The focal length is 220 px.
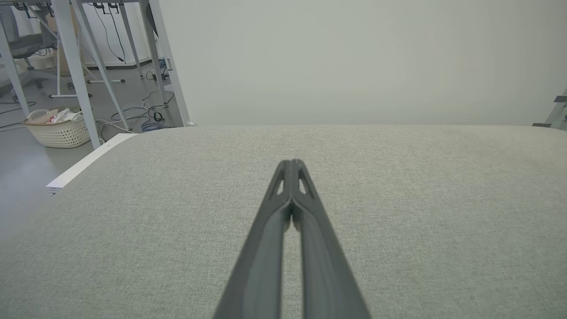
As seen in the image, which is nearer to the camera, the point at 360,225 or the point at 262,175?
the point at 360,225

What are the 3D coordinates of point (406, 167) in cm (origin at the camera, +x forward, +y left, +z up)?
(32.5, -18.8, -2.5)

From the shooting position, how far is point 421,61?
583 mm

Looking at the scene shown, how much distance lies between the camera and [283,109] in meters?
0.705

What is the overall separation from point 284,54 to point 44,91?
284.3 centimetres

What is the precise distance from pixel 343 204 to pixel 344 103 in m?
0.472

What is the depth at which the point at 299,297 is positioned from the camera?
0.618 ft

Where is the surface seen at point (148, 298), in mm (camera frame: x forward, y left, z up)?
(190, 123, -135)

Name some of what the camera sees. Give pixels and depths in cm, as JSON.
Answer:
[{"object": "basket", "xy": [57, 128], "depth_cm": 108.2}]

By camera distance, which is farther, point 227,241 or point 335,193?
point 335,193

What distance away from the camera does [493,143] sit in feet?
1.293

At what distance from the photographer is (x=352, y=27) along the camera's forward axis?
21.82 inches

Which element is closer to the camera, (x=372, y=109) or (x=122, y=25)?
(x=372, y=109)

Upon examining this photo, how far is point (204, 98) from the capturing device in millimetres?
717

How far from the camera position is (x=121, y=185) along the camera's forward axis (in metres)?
0.316

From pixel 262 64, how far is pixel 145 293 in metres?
0.591

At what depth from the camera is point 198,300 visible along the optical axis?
18.8cm

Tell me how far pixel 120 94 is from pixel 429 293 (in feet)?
7.957
